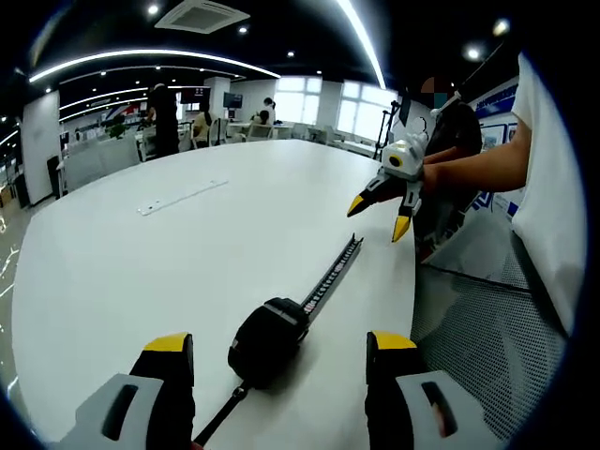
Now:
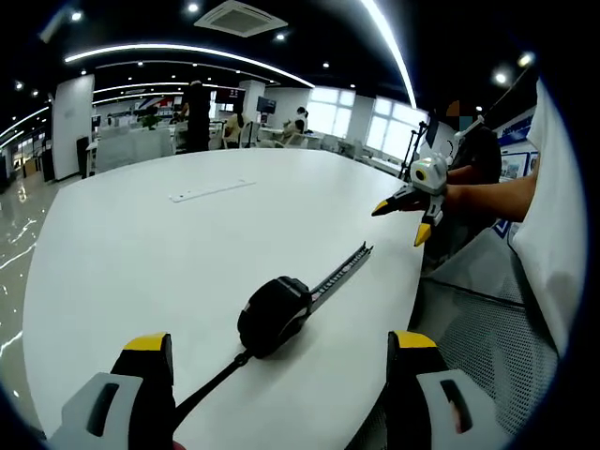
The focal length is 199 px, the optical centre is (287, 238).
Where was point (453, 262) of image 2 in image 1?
[448, 246]
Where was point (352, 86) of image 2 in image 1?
[319, 72]
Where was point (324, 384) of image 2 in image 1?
[336, 403]
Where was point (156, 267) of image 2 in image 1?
[131, 296]
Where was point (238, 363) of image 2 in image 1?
[237, 397]
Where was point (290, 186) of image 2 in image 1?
[265, 181]
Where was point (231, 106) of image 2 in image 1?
[197, 105]
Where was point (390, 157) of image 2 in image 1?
[363, 138]
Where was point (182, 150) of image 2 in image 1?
[152, 156]
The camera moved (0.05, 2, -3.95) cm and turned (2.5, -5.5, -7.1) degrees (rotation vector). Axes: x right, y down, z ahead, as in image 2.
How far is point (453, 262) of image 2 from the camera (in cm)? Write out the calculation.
In image 1: (448, 246)
Lens distortion: too large to triangulate
Depth ≈ 31.6 cm
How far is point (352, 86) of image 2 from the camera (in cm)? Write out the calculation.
In image 1: (319, 72)
Lens distortion: too large to triangulate
Depth ≈ 468.7 cm
